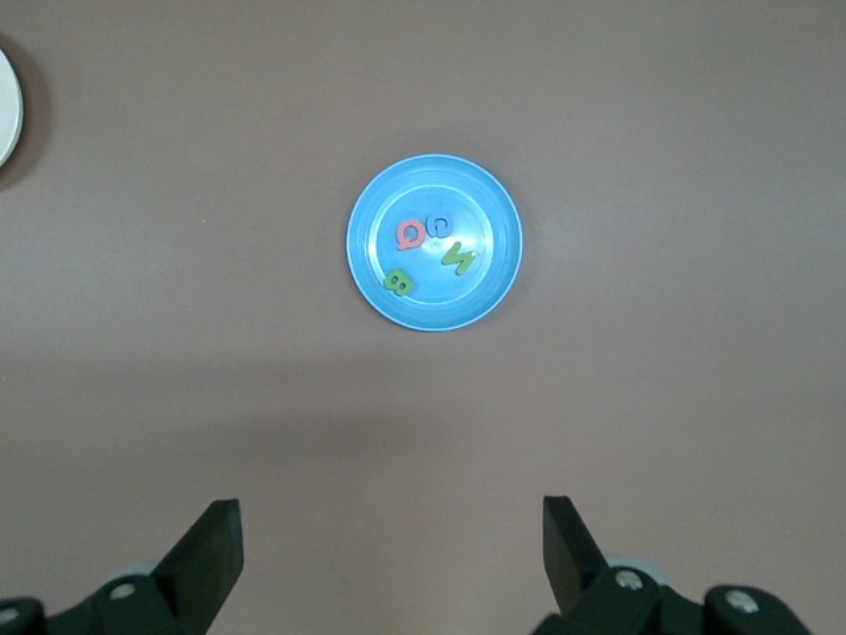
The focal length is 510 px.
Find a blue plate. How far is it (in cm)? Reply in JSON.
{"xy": [436, 232], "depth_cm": 59.1}
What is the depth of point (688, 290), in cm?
59.5
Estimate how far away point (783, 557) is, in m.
0.613
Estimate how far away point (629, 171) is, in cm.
58.9
